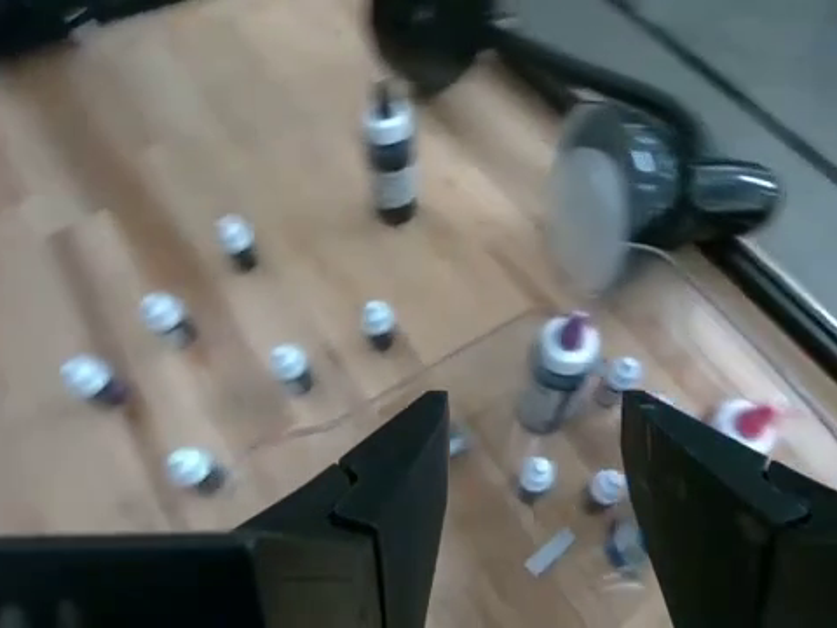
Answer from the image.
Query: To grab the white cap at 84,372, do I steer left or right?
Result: left
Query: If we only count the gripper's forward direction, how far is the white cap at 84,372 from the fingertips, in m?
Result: 0.199
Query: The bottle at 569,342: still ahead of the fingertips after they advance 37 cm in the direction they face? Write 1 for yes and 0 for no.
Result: 0
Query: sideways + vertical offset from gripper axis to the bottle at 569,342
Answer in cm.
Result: right by 2.8, down by 5.5
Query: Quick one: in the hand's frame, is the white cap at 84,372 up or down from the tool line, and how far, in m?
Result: down by 0.089
